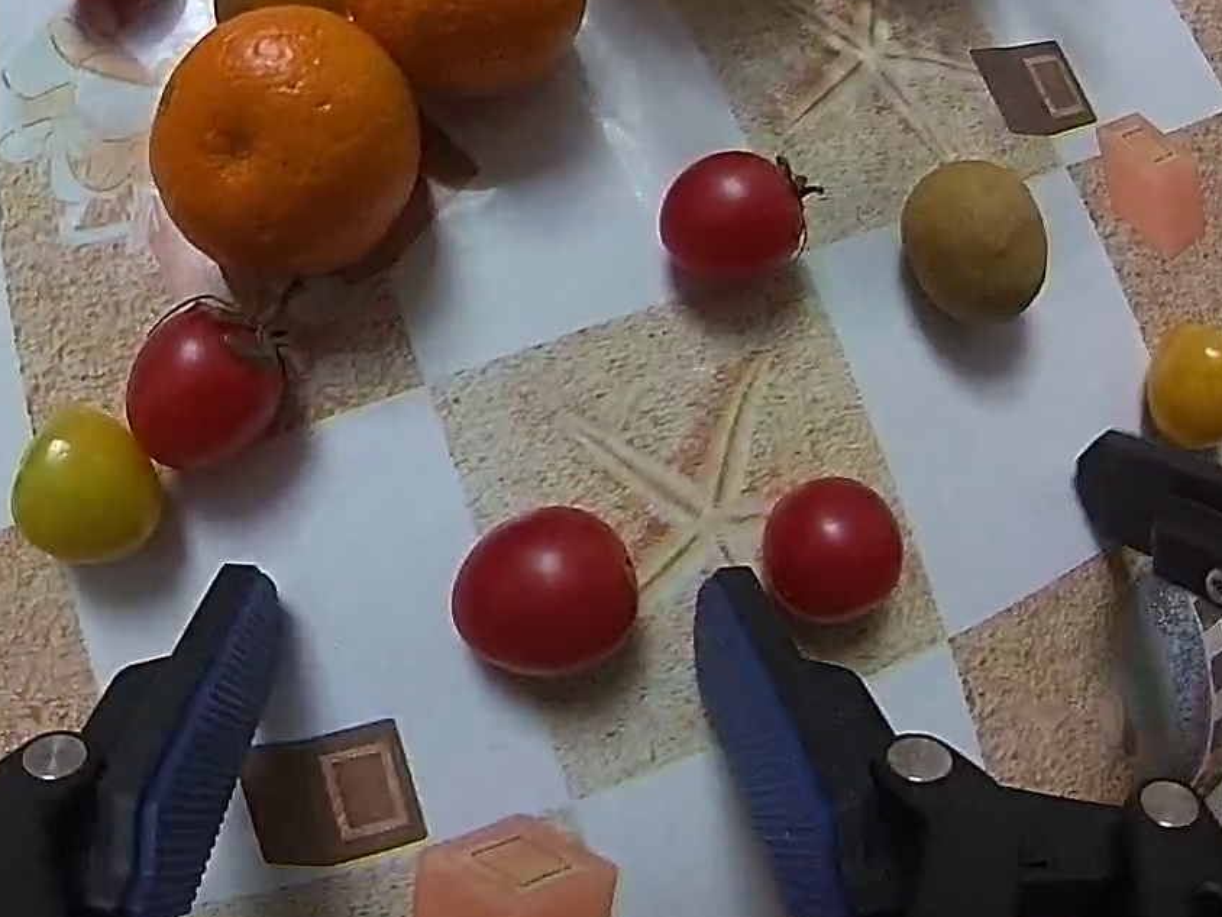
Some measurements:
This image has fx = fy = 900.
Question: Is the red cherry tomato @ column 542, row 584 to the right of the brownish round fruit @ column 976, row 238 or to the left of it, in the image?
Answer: left

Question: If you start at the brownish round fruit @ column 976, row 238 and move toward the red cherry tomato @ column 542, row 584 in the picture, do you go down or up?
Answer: down

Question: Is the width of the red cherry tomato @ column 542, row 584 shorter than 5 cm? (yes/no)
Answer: yes

